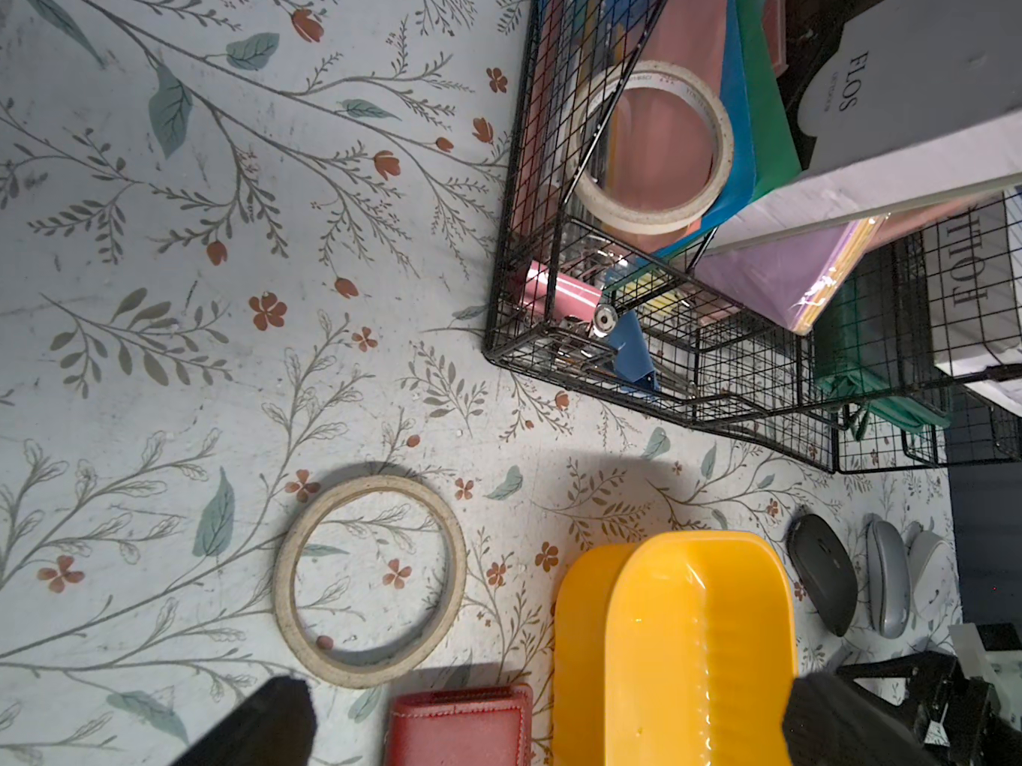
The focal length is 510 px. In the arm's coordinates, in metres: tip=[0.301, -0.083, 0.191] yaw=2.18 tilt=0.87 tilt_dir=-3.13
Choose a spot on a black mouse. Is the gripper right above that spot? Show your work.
Black mouse: pixel (816, 550)
Where the gripper would land: (335, 599)
Gap right in the image ≈ 0.396 m
Gap up in the image ≈ 0.012 m
Image right, in the arm's axes = (cos(yaw), sin(yaw)) = (cos(2.18), sin(2.18)) = (-0.572, 0.820)
Image up, in the arm's axes = (-sin(yaw), cos(yaw)) = (-0.820, -0.572)
Move = gap right * image right + gap up * image up = 0.396 * (-0.572, 0.820) + 0.012 * (-0.820, -0.572) = (-0.236, 0.318) m
New position = tip + move = (0.301, -0.083) + (-0.236, 0.318) = (0.065, 0.235) m
Length of the move = sqrt((-0.236)^2 + 0.318^2) = 0.396 m
Lined up (within 0.02 m)? 0.396 >= 0.02, so no
